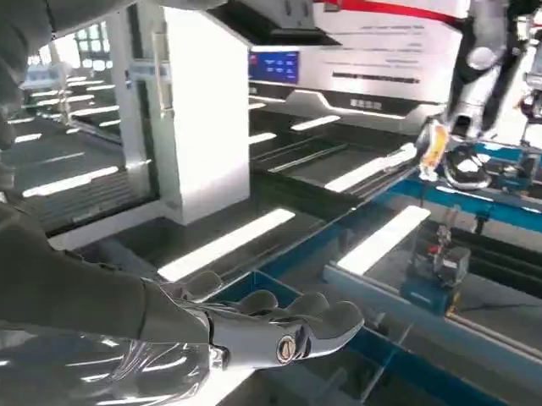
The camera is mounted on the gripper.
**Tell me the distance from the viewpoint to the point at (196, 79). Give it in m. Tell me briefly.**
Estimated at 3.28 metres.

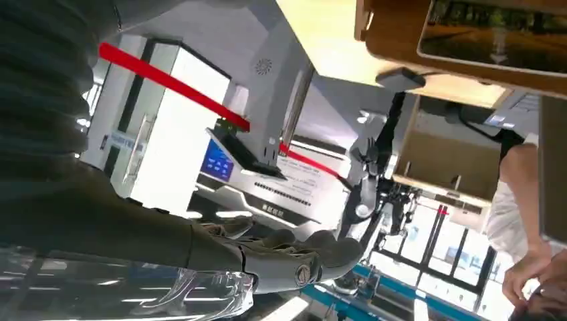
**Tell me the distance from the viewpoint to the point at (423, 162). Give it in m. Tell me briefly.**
Estimated at 2.52 metres.

